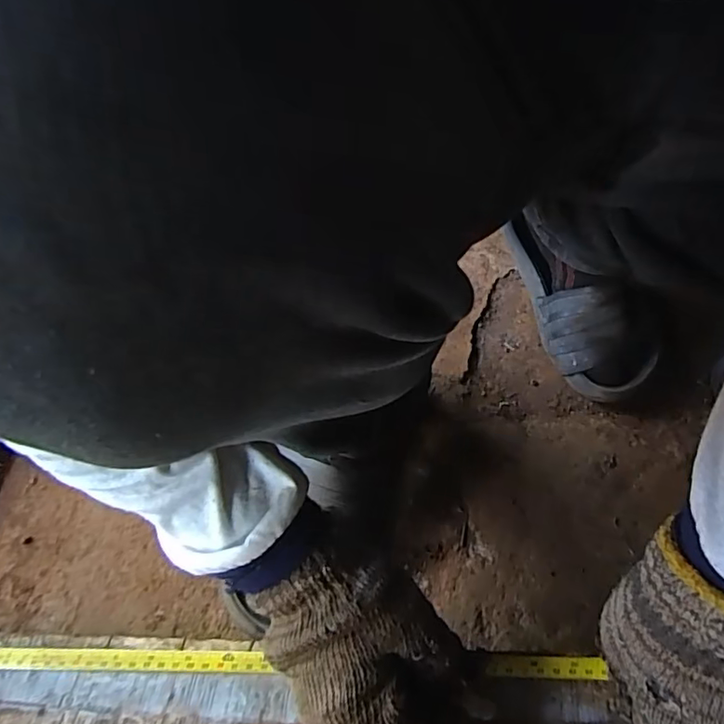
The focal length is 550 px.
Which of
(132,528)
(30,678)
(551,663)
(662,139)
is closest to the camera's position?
(662,139)

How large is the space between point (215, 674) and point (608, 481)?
0.329 m

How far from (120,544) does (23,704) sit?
5.21 inches

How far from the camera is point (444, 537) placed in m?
0.454

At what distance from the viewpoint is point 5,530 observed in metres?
0.541

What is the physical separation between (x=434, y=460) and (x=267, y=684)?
21.6 centimetres

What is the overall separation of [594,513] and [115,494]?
34.7cm

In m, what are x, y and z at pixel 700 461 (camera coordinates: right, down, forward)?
(0.147, 0.043, 0.219)

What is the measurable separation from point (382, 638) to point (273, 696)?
0.391 ft

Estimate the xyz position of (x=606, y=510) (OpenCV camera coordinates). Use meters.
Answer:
(0.205, 0.125, 0.433)

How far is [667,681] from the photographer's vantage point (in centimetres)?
23.4

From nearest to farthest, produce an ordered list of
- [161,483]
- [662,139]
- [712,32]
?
1. [712,32]
2. [662,139]
3. [161,483]

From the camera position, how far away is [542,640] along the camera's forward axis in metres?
0.389

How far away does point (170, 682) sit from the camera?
1.257ft

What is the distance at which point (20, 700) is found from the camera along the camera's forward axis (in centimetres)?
39.8

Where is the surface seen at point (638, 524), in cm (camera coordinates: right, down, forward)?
(22.7, 13.3, 41.9)

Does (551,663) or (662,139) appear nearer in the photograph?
(662,139)

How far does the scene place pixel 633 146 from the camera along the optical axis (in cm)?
24.8

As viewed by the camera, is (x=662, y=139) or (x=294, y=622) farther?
(x=294, y=622)

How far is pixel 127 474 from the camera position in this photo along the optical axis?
27.4 cm

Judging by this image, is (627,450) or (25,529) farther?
(25,529)

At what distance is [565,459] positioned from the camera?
468mm

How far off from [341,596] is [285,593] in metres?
0.030
